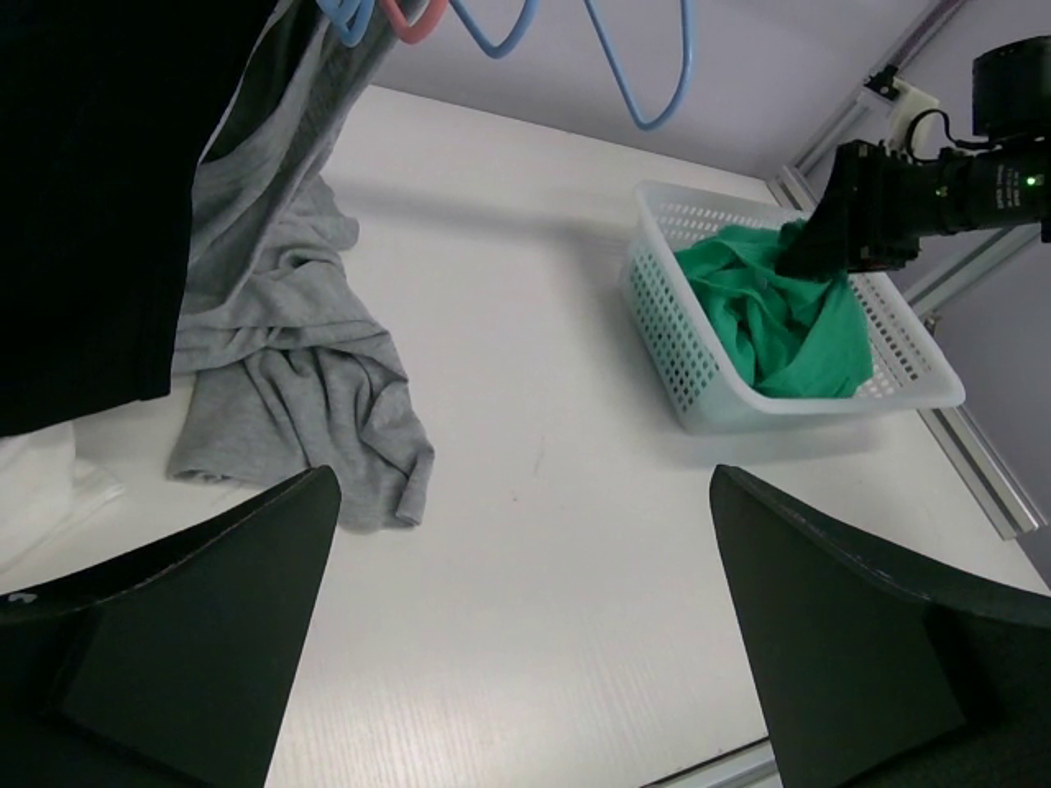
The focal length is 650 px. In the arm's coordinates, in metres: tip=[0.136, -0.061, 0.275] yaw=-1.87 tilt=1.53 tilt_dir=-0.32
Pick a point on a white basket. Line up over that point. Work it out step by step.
White basket: pixel (713, 401)
Going straight down, the gripper lands at: (330, 707)
Gap right in the picture ≈ 0.262 m
Gap up in the picture ≈ 0.248 m
Picture right, in the arm's axes = (cos(yaw), sin(yaw)) = (cos(-1.87), sin(-1.87)) = (-0.295, -0.956)
Picture up, in the arm's axes = (-sin(yaw), cos(yaw)) = (0.956, -0.295)
Move = gap right × picture right + gap up × picture up = 0.262 × (-0.295, -0.956) + 0.248 × (0.956, -0.295) = (0.160, -0.324) m
Target = tip + move = (0.136, -0.061) + (0.160, -0.324) = (0.296, -0.385) m
Distance to move = √(0.160² + (-0.324)²) = 0.361 m
Lined up already (within 0.02 m)? 0.361 ≥ 0.02, so no
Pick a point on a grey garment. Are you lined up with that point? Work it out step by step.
Grey garment: pixel (301, 376)
Going straight down, the gripper lands at: (330, 707)
Gap right in the picture ≈ -0.057 m
Gap up in the picture ≈ 0.193 m
Picture right, in the arm's axes = (cos(yaw), sin(yaw)) = (cos(-1.87), sin(-1.87)) = (-0.295, -0.956)
Picture up, in the arm's axes = (-sin(yaw), cos(yaw)) = (0.956, -0.295)
Move = gap right × picture right + gap up × picture up = -0.057 × (-0.295, -0.956) + 0.193 × (0.956, -0.295) = (0.201, -0.002) m
Target = tip + move = (0.136, -0.061) + (0.201, -0.002) = (0.337, -0.063) m
Distance to move = √(0.201² + (-0.002)²) = 0.201 m
Lined up (within 0.02 m)? 0.201 ≥ 0.02, so no
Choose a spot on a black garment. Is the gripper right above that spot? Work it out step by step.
Black garment: pixel (115, 91)
Going straight down, the gripper lands at: (330, 707)
Gap right in the picture ≈ -0.142 m
Gap up in the picture ≈ 0.156 m
Picture right, in the arm's axes = (cos(yaw), sin(yaw)) = (cos(-1.87), sin(-1.87)) = (-0.295, -0.956)
Picture up, in the arm's axes = (-sin(yaw), cos(yaw)) = (0.956, -0.295)
Move = gap right × picture right + gap up × picture up = -0.142 × (-0.295, -0.956) + 0.156 × (0.956, -0.295) = (0.191, 0.090) m
Target = tip + move = (0.136, -0.061) + (0.191, 0.090) = (0.327, 0.029) m
Distance to move = √(0.191² + 0.090²) = 0.211 m
Lined up (within 0.02 m)? 0.211 ≥ 0.02, so no
